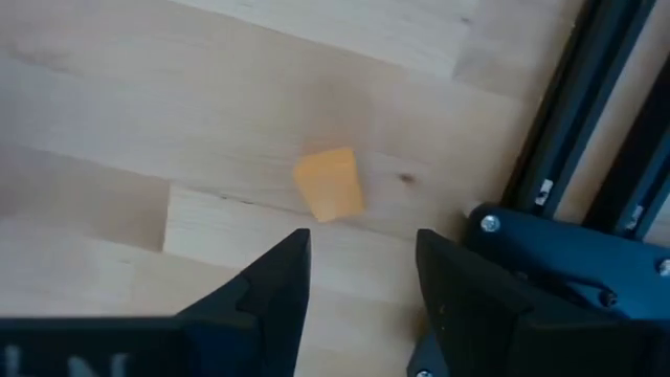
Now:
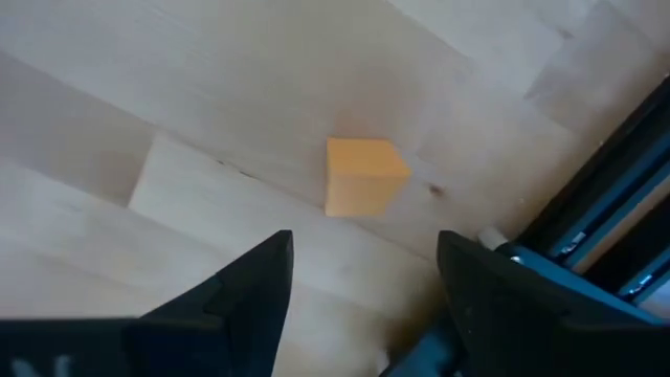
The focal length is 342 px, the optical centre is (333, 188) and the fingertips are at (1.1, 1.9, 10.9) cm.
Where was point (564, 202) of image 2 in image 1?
[526, 158]
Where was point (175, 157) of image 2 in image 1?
[188, 202]
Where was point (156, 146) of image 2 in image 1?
[173, 197]
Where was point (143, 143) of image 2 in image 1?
[162, 197]
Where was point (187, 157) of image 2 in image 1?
[198, 200]
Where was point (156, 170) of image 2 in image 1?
[178, 216]
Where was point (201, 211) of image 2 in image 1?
[218, 241]
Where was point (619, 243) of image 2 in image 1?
[606, 179]
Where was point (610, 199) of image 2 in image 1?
[562, 144]
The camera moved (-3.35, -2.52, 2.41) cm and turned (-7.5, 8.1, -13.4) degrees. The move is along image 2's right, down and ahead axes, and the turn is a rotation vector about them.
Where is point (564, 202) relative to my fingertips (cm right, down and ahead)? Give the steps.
Same point in image 1: (526, 158)
Lens distortion: small
Without the rotation = (526, 158) rotated by (7.5, -8.1, 13.4) degrees = (475, 154)
Disparity in x = 475 - 564 = -89 px
Pixels from centre = 475 - 333 = 142 px
Depth = (focal length · move right - pixels from centre · move ahead) / disparity = (342 · (-3.35) - 142 · 2.41) / (-89) = (-1145.7 - 342.22) / (-89) = -1487.92 / (-89) = 16.7 cm
Right of the camera = (x - centre x) · depth / focal length = (564 - 333) · 16.7 / 342 = 11.3 cm
Down from the camera = (y - centre y) · depth / focal length = (202 - 188) · 16.7 / 342 = 0.7 cm
Offset = (right, down, depth) - fingertips = (11.3, 0.7, 16.7) - (1.1, 1.9, 10.9) = (10.2, -1.2, 5.8) cm
If I closed now, would that point be between the fingertips? no
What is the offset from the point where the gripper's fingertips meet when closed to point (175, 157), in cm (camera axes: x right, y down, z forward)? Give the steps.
Same point in image 1: (188, 202)
Lens distortion: small
Without the rotation = (188, 202) rotated by (7.5, -8.1, 13.4) degrees = (132, 114)
Disparity in x = 132 - 175 = -43 px
Pixels from centre = 132 - 333 = -201 px
Depth = (focal length · move right - pixels from centre · move ahead) / disparity = (342 · (-3.35) - (-201) · 2.41) / (-43) = (-1145.7 - (-484.41)) / (-43) = -661.29 / (-43) = 15.4 cm
Right of the camera = (x - centre x) · depth / focal length = (175 - 333) · 15.4 / 342 = -7.1 cm
Down from the camera = (y - centre y) · depth / focal length = (157 - 188) · 15.4 / 342 = -1.4 cm
Offset = (right, down, depth) - fingertips = (-7.1, -1.4, 15.4) - (1.1, 1.9, 10.9) = (-8.2, -3.3, 4.5) cm
If I closed now, would that point be between the fingertips? no
